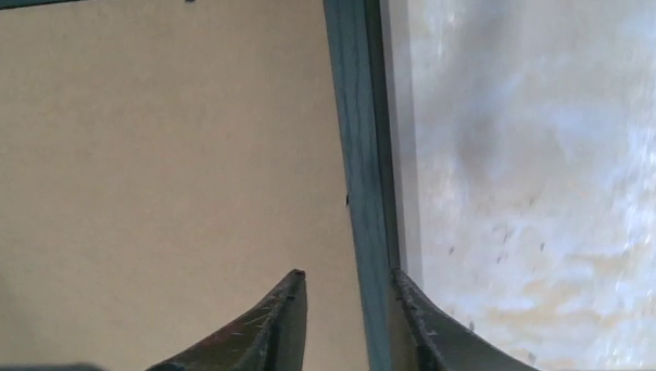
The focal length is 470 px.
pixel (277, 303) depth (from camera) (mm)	109
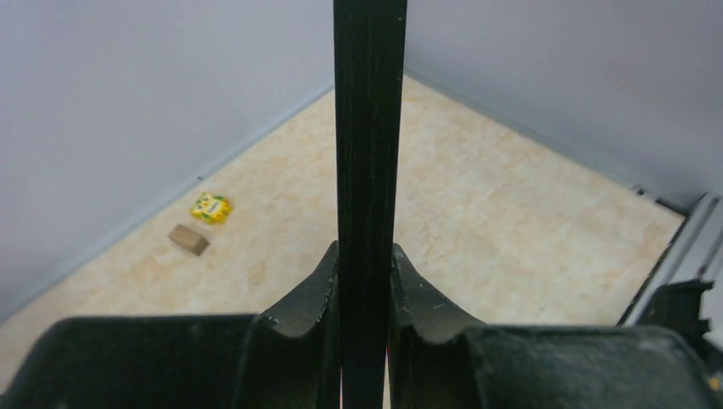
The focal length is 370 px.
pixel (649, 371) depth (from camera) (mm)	31
